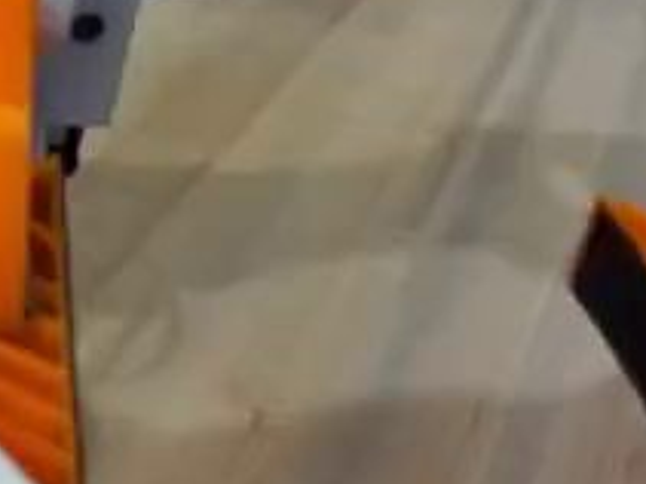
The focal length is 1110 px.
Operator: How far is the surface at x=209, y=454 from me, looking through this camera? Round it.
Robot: Relative to the camera, the surface at x=209, y=454 sits at a depth of 37 cm.
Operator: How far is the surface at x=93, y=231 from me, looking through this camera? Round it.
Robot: Relative to the camera, the surface at x=93, y=231 sits at a depth of 44 cm.
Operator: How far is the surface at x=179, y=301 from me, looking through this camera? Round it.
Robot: Relative to the camera, the surface at x=179, y=301 sits at a depth of 42 cm.
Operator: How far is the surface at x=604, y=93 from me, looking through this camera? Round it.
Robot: Relative to the camera, the surface at x=604, y=93 sits at a depth of 62 cm.
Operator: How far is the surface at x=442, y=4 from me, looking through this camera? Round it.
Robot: Relative to the camera, the surface at x=442, y=4 sits at a depth of 66 cm.
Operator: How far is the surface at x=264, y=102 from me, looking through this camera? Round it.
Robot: Relative to the camera, the surface at x=264, y=102 sits at a depth of 55 cm.
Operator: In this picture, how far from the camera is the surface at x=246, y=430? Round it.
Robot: In camera coordinates, the surface at x=246, y=430 has a depth of 38 cm.
